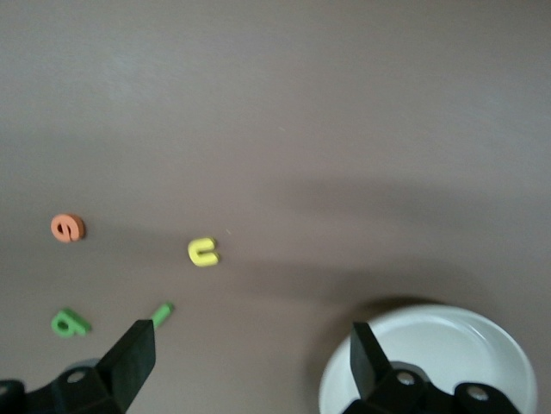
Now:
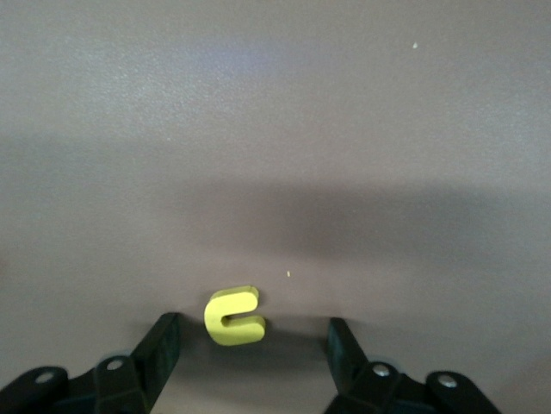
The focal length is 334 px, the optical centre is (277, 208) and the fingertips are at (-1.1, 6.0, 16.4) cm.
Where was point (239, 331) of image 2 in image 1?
[206, 259]
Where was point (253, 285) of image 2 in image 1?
[212, 237]
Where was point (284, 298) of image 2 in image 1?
[227, 245]
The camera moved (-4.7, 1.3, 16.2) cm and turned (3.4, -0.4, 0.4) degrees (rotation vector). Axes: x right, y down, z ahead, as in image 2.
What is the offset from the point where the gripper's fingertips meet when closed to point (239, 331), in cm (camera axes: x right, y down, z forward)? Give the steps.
Match in image 1: (206, 259)
Lens distortion: small
Corrected for the turn = (206, 259) rotated by (-3.4, 0.4, -0.4) degrees = (208, 280)
Parallax in y = 280 - 331 = -51 px
Pixels from centre = 280 - 208 = 72 px
Depth = (focal length · move down - pixels from centre · move ahead) / parallax = (334 · 1.3 - 72 · 16.2) / (-51) = (434.2 - 1166.4) / (-51) = -732.2 / (-51) = 14.4 cm
Right of the camera = (x - centre x) · depth / focal length = (239 - 277) · 14.4 / 334 = -1.6 cm
Down from the camera = (y - centre y) · depth / focal length = (331 - 208) · 14.4 / 334 = 5.3 cm
Offset = (right, down, depth) - fingertips = (-1.6, 5.3, 14.4) - (-1.1, 6.0, 16.4) = (-0.5, -0.7, -2.0) cm
Between the fingers? yes
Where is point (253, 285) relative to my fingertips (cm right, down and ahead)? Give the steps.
Match in image 1: (212, 237)
Lens distortion: small
Corrected for the turn = (212, 237) rotated by (-3.4, 0.4, -0.4) degrees = (214, 257)
Parallax in x = 214 - 253 = -39 px
Pixels from centre = 214 - 277 = -63 px
Depth = (focal length · move right - pixels from centre · move ahead) / parallax = (334 · (-4.7) - (-63) · 16.2) / (-39) = (-1569.8 - (-1020.6)) / (-39) = -549.2 / (-39) = 14.1 cm
Right of the camera = (x - centre x) · depth / focal length = (253 - 277) · 14.1 / 334 = -1.0 cm
Down from the camera = (y - centre y) · depth / focal length = (285 - 208) · 14.1 / 334 = 3.3 cm
Offset = (right, down, depth) - fingertips = (-1.0, 3.3, 14.1) - (-1.1, 6.0, 16.4) = (0.1, -2.7, -2.3) cm
Between the fingers? no
